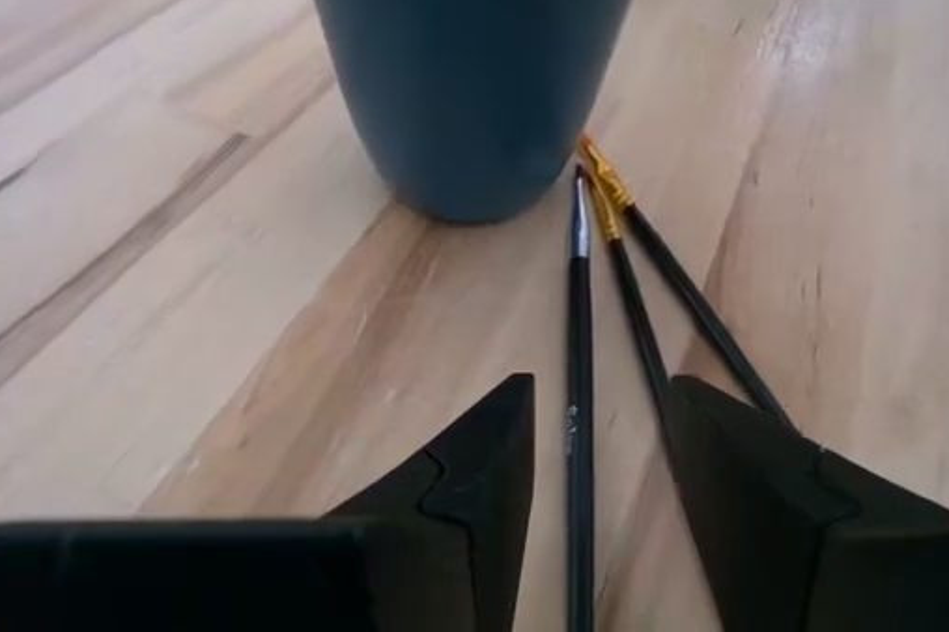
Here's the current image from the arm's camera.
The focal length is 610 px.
Give the distance from the end effector fingertips to the dark cup near (471, 71). -> 72 millimeters
